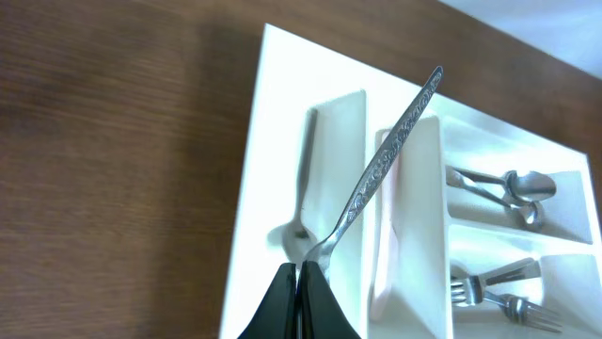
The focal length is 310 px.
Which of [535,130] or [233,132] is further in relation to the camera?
[535,130]

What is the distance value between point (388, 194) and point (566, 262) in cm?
26.5

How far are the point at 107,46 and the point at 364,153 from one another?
205 mm

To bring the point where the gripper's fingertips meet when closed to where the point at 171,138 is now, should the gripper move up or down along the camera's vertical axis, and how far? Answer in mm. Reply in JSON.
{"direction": "up", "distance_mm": 57}

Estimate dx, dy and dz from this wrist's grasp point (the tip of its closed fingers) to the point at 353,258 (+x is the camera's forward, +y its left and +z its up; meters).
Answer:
(0.123, -0.037, -0.029)

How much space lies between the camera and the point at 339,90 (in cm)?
25.7

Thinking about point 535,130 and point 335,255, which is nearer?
point 335,255

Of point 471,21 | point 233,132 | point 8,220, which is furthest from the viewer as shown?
point 471,21

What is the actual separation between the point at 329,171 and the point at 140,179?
14.5 cm

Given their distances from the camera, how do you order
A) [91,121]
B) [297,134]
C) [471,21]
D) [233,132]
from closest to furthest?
[91,121] → [233,132] → [297,134] → [471,21]

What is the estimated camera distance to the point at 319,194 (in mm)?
261

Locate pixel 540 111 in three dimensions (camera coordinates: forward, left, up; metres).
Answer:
(0.456, -0.359, 0.089)

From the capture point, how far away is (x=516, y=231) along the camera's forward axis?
28.8 cm

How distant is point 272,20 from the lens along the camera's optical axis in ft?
0.939

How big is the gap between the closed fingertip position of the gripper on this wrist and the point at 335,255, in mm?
142

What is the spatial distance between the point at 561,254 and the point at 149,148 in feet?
1.521

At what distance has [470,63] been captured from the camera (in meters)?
0.407

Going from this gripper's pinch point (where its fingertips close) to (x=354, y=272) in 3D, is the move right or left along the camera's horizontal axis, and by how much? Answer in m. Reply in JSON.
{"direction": "right", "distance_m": 0.037}

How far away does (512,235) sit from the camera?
288 millimetres

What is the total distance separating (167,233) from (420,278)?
0.660 ft

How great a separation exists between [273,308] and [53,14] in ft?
0.846

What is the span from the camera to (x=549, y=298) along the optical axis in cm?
35.8

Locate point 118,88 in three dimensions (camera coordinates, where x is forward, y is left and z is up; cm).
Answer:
(21.5, 13.1, 5.8)

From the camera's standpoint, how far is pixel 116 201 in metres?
0.198

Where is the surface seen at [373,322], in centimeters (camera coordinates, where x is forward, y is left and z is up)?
(25.1, -5.9, -12.6)

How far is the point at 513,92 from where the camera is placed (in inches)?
17.17

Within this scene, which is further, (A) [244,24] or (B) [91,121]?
(A) [244,24]
